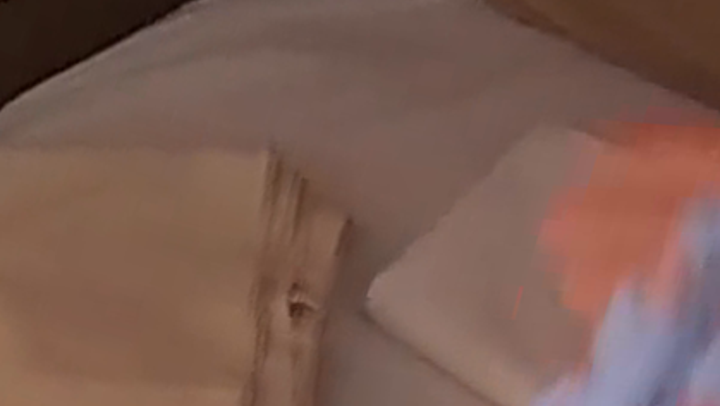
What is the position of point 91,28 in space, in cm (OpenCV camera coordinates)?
(-21.0, -13.7, 102.8)

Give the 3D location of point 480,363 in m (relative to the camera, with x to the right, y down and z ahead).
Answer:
(0.074, 0.099, 0.820)

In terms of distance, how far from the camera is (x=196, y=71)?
3.253ft

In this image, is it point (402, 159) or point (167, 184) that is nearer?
point (167, 184)

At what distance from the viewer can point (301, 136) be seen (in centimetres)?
97.8

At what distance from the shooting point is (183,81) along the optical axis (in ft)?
3.21

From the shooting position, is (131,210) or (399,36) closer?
(131,210)

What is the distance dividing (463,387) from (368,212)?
144mm

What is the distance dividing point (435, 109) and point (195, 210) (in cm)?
23.2

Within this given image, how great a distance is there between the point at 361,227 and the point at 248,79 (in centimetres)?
17.7

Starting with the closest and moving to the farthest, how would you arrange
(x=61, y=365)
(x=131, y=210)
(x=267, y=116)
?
1. (x=61, y=365)
2. (x=131, y=210)
3. (x=267, y=116)

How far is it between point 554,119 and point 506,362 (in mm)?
261

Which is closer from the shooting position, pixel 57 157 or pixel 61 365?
pixel 61 365

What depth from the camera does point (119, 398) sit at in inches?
29.22

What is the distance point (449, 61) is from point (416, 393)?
12.52 inches

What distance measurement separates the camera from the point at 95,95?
94.6 centimetres

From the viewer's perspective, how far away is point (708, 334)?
1.137ft

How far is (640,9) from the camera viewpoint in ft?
3.24

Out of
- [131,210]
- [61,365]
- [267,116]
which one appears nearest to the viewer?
[61,365]

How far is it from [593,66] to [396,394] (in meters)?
0.35

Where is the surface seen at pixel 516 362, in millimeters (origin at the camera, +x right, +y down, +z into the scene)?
(95, 97, 813)

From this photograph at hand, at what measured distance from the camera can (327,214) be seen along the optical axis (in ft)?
2.92

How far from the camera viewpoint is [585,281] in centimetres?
39.9
